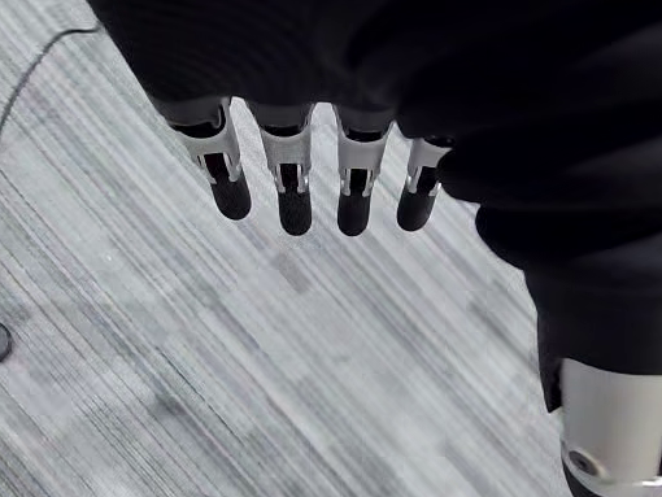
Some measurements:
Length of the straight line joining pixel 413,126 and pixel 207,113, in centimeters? around 6.1 centimeters
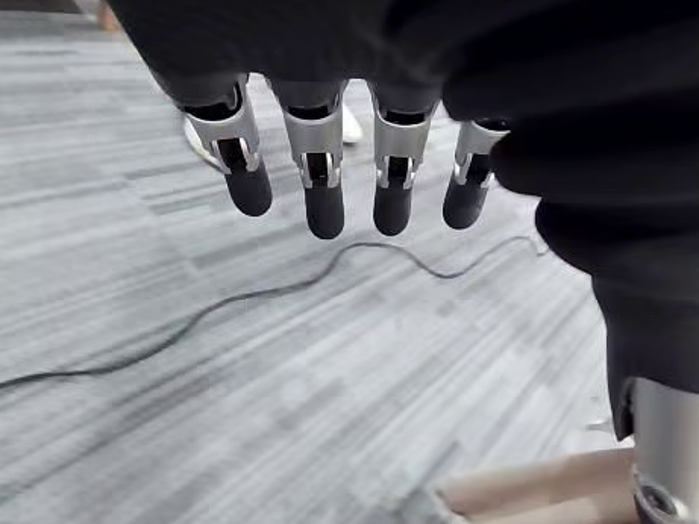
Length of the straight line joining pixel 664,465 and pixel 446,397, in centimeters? around 80.3 centimeters
